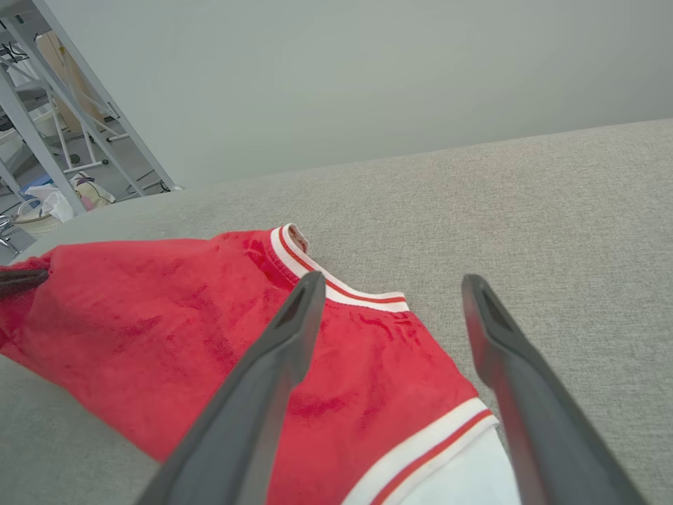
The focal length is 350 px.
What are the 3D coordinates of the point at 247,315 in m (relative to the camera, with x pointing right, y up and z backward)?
(-0.055, -0.039, -0.223)

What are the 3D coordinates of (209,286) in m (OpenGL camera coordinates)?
(-0.080, -0.022, -0.229)

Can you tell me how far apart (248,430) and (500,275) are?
20.8cm

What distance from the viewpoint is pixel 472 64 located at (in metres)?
0.508

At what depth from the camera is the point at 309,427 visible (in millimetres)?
176

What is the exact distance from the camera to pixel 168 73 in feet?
2.222

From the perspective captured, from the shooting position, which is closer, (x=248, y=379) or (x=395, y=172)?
(x=248, y=379)

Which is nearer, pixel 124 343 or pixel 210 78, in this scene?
pixel 124 343

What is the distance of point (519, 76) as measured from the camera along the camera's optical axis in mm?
498

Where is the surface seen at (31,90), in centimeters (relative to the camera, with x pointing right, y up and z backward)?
(-177.2, 94.3, -213.3)

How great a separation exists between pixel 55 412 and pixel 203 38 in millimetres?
589

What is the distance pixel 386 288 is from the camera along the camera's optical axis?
9.89 inches

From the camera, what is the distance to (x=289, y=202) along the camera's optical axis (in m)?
0.396

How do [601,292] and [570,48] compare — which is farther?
[570,48]

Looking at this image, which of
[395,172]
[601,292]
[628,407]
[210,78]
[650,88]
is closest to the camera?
[628,407]

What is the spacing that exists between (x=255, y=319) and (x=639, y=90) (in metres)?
0.633

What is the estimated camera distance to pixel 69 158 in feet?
7.811

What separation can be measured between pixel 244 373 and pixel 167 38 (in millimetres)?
737

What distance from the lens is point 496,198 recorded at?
0.945ft

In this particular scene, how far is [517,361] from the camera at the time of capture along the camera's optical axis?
7.2 cm

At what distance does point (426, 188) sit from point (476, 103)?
0.316 metres

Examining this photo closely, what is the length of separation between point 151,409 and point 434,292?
0.183 meters

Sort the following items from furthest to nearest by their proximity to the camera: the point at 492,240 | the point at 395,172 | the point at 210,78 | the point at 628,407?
the point at 210,78 > the point at 395,172 > the point at 492,240 > the point at 628,407
